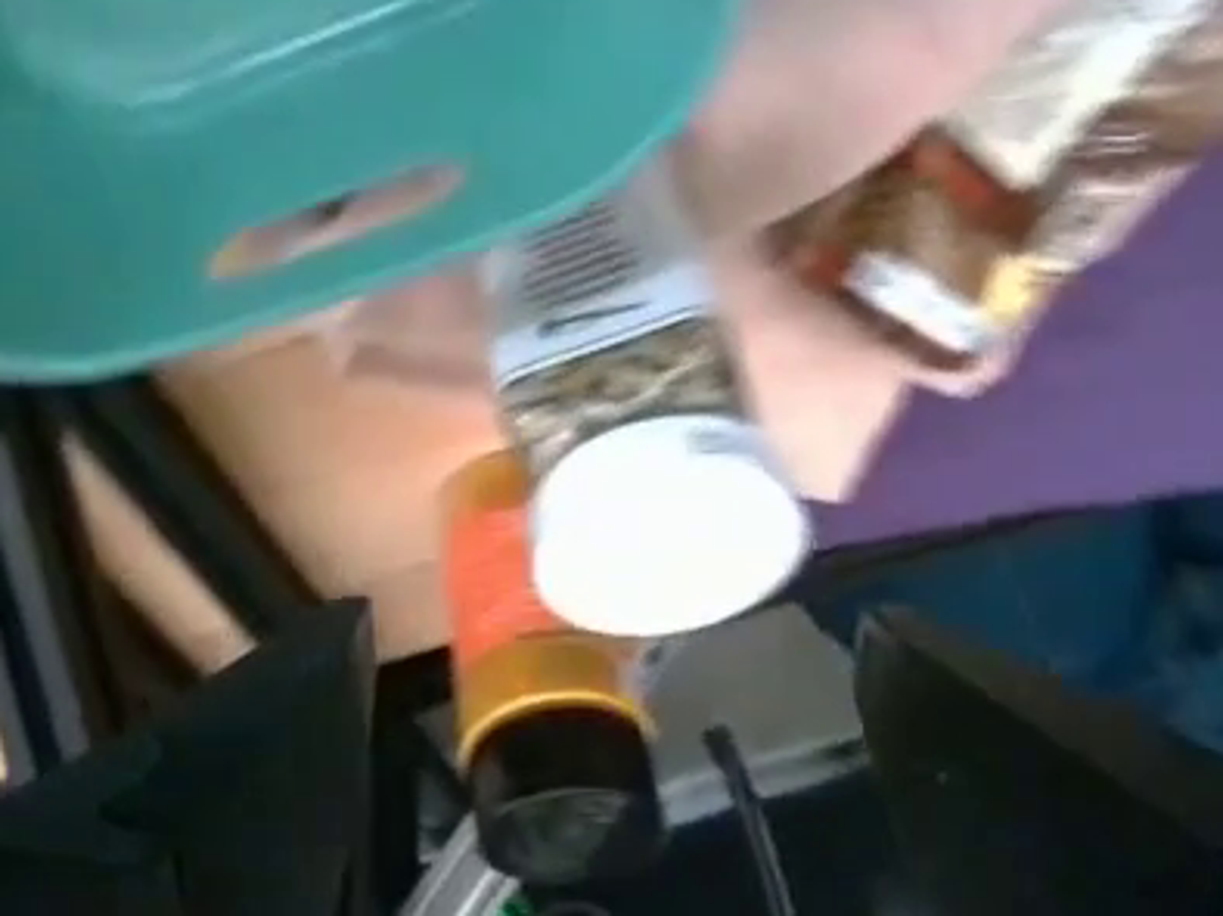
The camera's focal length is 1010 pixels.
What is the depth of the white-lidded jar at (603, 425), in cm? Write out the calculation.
Physical span ≈ 3.8 cm
Opposite edges: (524, 457), (738, 372)
Span in the image = √((738 - 524)² + (457 - 372)²) = 230 px
Distance from the camera = focal length × physical span / span in the image = 1010 × 3.8 / 230 = 16.7 cm
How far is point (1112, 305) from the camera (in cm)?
27.8
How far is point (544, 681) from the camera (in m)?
0.232
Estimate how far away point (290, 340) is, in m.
0.258
